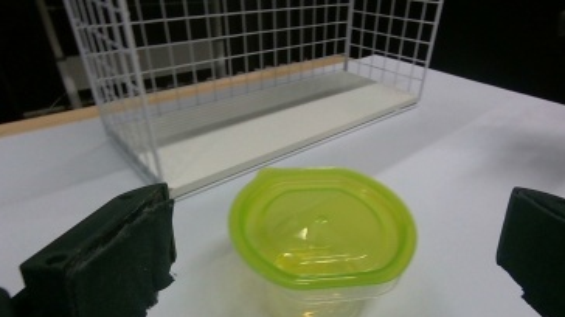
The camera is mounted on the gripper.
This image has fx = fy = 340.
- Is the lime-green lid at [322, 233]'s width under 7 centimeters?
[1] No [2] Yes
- 1
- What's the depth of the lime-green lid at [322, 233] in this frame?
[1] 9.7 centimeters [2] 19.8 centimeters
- 2
